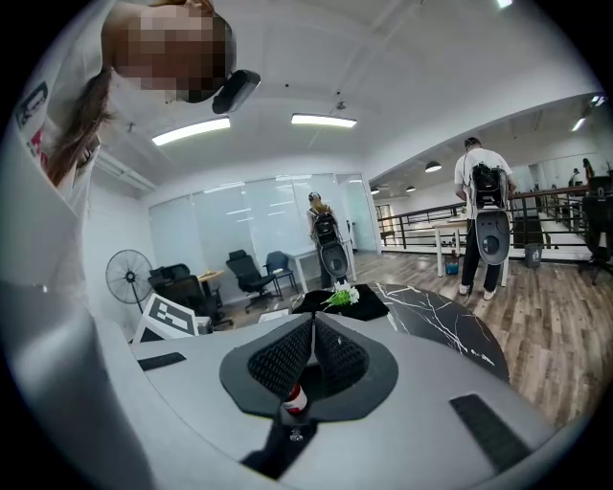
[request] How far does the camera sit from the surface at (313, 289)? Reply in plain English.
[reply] The surface at (313, 289) appears at a camera distance of 255 cm.
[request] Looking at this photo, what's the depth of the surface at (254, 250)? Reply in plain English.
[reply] The distance between the lens and the surface at (254, 250) is 278 cm.
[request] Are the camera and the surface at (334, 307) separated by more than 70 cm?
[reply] no
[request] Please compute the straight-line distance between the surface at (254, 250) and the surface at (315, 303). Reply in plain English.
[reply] The vector from the surface at (254, 250) to the surface at (315, 303) has a length of 254 cm.
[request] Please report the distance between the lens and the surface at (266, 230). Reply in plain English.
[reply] The image puts the surface at (266, 230) at a depth of 288 cm.
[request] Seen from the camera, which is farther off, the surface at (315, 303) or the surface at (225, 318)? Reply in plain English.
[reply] Of the surface at (315, 303) and the surface at (225, 318), the one farther from the camera is the surface at (225, 318).
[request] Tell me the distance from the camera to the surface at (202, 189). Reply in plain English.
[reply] The distance between the lens and the surface at (202, 189) is 241 cm.
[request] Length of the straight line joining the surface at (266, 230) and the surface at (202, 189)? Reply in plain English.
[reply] Taking depth into account, the surface at (266, 230) and the surface at (202, 189) are 159 cm apart.
